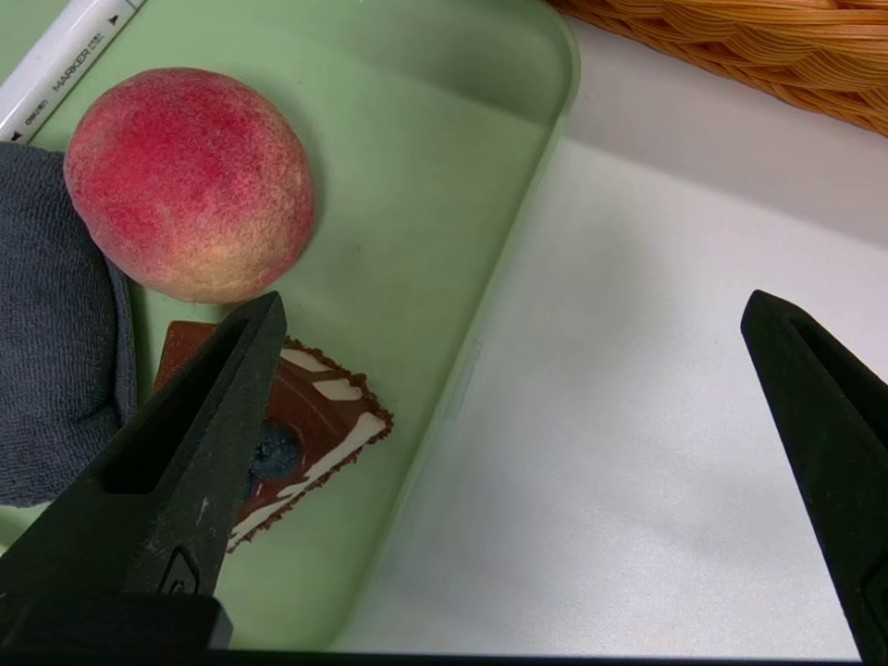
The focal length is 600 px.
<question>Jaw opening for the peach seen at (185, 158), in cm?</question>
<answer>That'd be about 6.8 centimetres.</answer>
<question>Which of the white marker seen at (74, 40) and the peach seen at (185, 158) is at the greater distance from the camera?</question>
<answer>It's the white marker.</answer>
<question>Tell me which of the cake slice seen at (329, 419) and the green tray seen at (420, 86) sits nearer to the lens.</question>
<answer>Looks like the cake slice.</answer>
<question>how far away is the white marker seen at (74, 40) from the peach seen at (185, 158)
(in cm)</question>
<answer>12.2 centimetres</answer>
